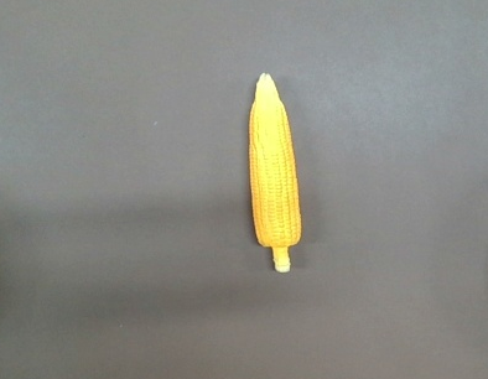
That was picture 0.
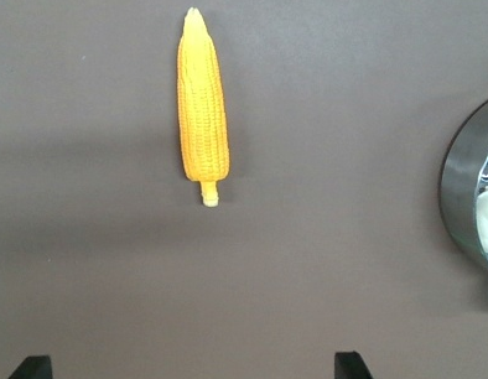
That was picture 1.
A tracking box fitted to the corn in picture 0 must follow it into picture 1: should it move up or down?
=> up
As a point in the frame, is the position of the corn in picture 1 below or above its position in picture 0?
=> above
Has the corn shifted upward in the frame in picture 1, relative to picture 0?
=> yes
